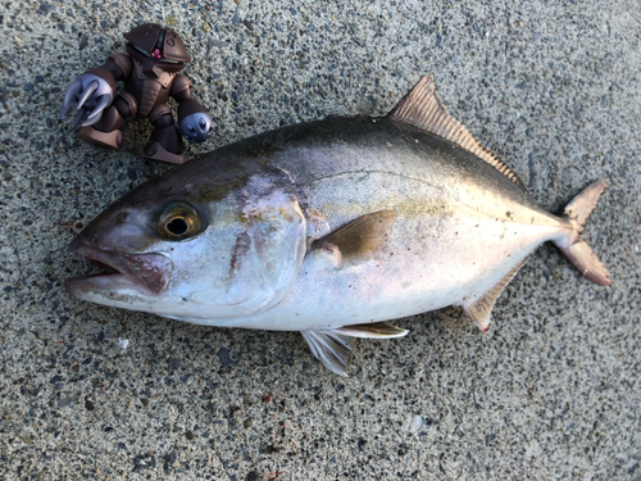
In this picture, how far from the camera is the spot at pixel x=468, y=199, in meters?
0.585 m
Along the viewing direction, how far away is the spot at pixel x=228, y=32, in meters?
0.627 m
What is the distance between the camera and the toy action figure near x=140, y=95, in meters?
0.534 m
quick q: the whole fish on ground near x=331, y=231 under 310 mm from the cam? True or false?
False
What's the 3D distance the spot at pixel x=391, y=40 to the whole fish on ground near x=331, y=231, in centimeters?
29.5 cm
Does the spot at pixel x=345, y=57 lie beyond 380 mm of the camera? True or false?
True
